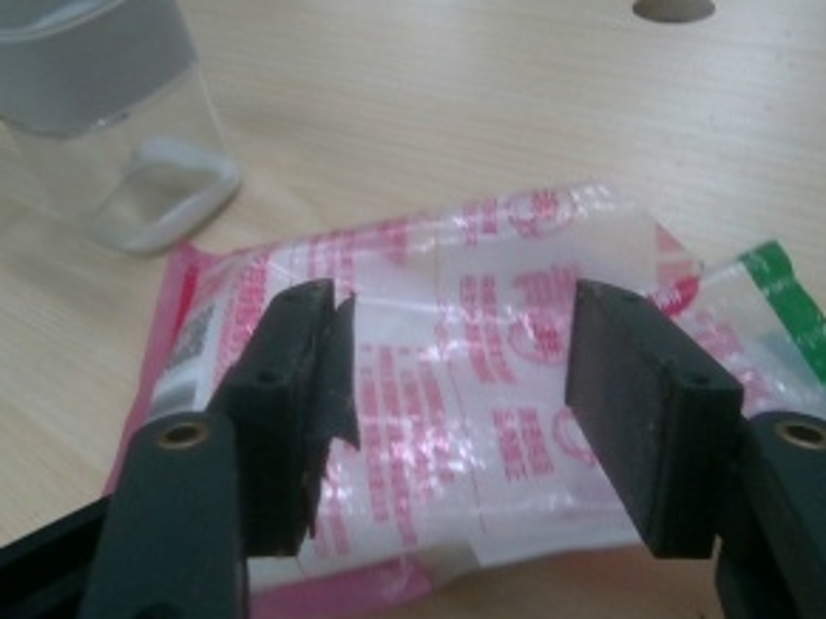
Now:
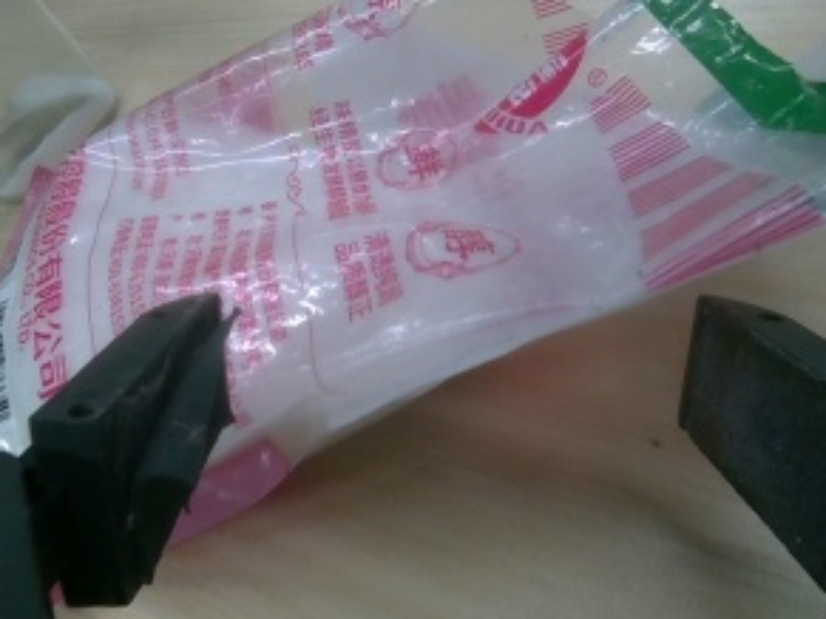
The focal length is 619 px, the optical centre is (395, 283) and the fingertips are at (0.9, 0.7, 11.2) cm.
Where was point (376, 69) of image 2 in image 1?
[527, 261]
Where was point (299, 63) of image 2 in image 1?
[464, 239]
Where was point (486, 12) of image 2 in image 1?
[621, 239]
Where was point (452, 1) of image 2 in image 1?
[597, 224]
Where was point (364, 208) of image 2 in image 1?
[505, 375]
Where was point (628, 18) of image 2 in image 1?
[732, 276]
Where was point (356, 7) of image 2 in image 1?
[519, 207]
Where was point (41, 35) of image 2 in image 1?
[194, 114]
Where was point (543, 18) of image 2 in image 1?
[663, 252]
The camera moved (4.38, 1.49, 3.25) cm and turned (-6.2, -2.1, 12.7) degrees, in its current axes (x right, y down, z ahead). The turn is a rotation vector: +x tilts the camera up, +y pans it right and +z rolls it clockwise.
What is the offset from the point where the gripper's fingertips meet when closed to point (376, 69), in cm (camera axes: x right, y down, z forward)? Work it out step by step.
In image 1: (527, 261)
Lens distortion: small
With the camera's turn undone = (527, 261) rotated by (6.2, 2.1, -12.7) degrees = (537, 162)
Disparity in x = 537 - 376 = 161 px
Pixels from centre = 537 - 395 = 142 px
Depth = (focal length * move right - pixels from centre * move ahead) / disparity = (619 * 4.38 - 142 * 3.25) / 161 = (2711.22 - 461.5) / 161 = 2249.72 / 161 = 14.0 cm
Right of the camera = (x - centre x) * depth / focal length = (376 - 395) * 14.0 / 619 = -0.4 cm
Down from the camera = (y - centre y) * depth / focal length = (69 - 283) * 14.0 / 619 = -4.8 cm
From the fingertips = (right, down, depth) - fingertips = (-0.4, -4.8, 14.0) - (0.9, 0.7, 11.2) = (-1.3, -5.5, 2.8) cm
Between the fingers? no
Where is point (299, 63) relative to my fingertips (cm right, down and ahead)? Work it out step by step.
In image 1: (464, 239)
Lens distortion: small
With the camera's turn undone = (464, 239) rotated by (6.2, 2.1, -12.7) degrees = (469, 154)
Disparity in x = 469 - 299 = 170 px
Pixels from centre = 469 - 395 = 74 px
Depth = (focal length * move right - pixels from centre * move ahead) / disparity = (619 * 4.38 - 74 * 3.25) / 170 = (2711.22 - 240.5) / 170 = 2470.72 / 170 = 14.5 cm
Right of the camera = (x - centre x) * depth / focal length = (299 - 395) * 14.5 / 619 = -2.2 cm
Down from the camera = (y - centre y) * depth / focal length = (63 - 283) * 14.5 / 619 = -5.2 cm
From the fingertips = (right, down, depth) - fingertips = (-2.2, -5.2, 14.5) - (0.9, 0.7, 11.2) = (-3.1, -5.9, 3.3) cm
Between the fingers? no
